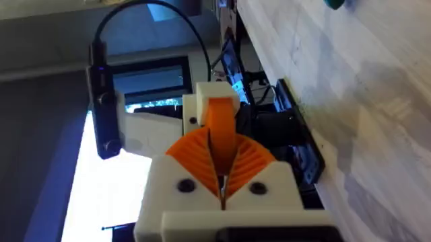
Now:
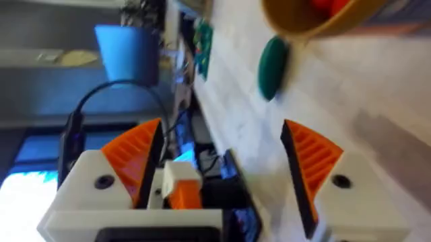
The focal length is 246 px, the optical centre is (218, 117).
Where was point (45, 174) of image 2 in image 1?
hidden
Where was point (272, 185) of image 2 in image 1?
[337, 119]
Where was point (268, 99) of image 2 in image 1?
[334, 7]
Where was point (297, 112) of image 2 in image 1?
[382, 19]
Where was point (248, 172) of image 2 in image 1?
[306, 104]
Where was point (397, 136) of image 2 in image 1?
out of view
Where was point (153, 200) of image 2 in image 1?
hidden
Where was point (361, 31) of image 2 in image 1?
out of view
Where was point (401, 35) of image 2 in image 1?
out of view
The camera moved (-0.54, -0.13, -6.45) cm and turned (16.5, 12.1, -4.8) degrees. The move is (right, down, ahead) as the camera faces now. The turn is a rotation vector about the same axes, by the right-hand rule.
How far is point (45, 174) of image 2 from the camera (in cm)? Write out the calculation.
Same point in image 1: hidden, so can't triangulate
Estimated depth ≈ 295.8 cm
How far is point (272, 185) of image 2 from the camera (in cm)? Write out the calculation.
Same point in image 1: (337, 119)
Lens distortion: small
With the camera's turn undone = (337, 119) rotated by (-16.5, -12.1, 4.8) degrees = (278, 197)
Shift in y = 197 - 185 = 12 px
Pixels from centre = 197 - 117 = 80 px
Depth = (focal length × move down - pixels from centre × move ahead) / shift = (246 × (-0.13) - 80 × (-6.45)) / 12 = (-31.98 - (-516)) / 12 = 484.02 / 12 = 40.3 cm
